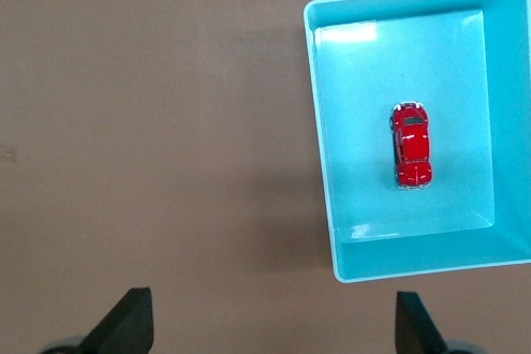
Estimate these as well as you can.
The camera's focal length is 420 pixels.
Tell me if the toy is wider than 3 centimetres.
Yes
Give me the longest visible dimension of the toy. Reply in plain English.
About 10.8 centimetres, I think.
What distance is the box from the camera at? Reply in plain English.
Roughly 49.8 centimetres from the viewpoint.
